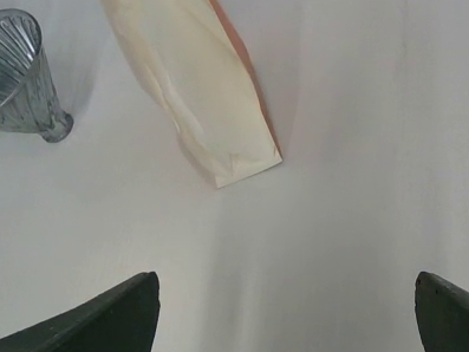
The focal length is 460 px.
[INFO] TCP approach distance the orange-and-white packet: 17.5 cm
[INFO] the orange-and-white packet left/right from fingers: 6.1 cm left
